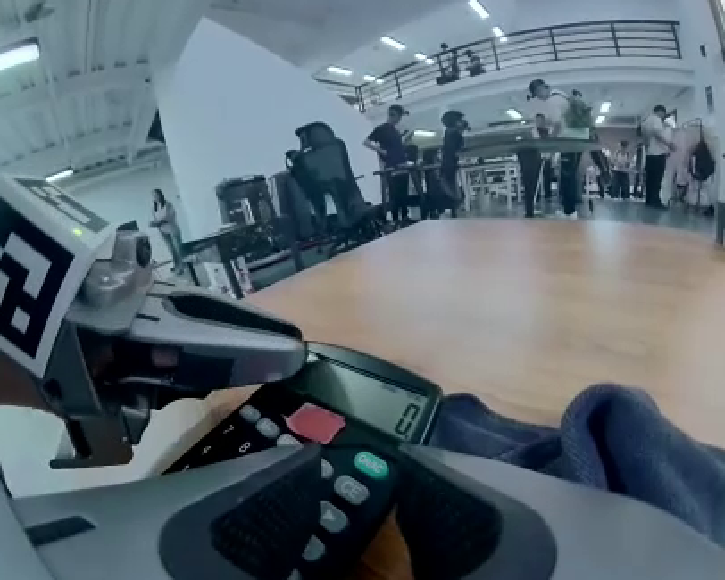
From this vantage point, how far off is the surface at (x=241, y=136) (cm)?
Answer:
The depth is 292.6 cm.
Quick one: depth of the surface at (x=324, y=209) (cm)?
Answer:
209.3 cm from the camera.
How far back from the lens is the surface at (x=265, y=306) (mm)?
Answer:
Its depth is about 431 mm.
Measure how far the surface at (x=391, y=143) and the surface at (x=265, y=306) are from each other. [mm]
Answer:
About 3590 mm, straight-line.
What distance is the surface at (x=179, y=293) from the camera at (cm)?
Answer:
Approximately 15.5 cm.
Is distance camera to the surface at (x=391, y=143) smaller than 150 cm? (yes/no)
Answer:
no
